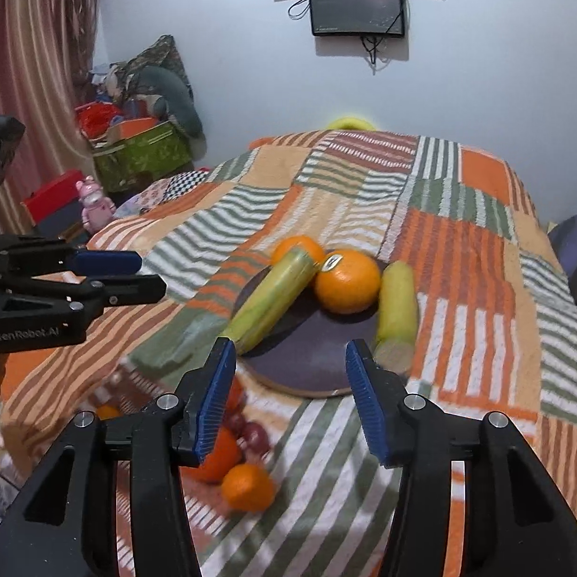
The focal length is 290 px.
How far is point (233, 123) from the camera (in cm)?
143.7
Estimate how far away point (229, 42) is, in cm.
111.2
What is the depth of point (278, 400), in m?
0.233
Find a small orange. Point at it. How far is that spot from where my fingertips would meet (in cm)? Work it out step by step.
Where the fingertips would meet: at (290, 356), depth: about 12.9 cm
Small orange: at (348, 279), depth: about 27.0 cm
Forward = object depth - fingertip depth = 27.0 - 12.9 = 14.1 cm
Right of the fingertips: about 5.5 cm
Down from the fingertips: about -3.3 cm
Straight-line distance = sqrt(forward^2 + right^2 + down^2) = sqrt(14.1^2 + 5.5^2 + (-3.3)^2) = 15.5 cm
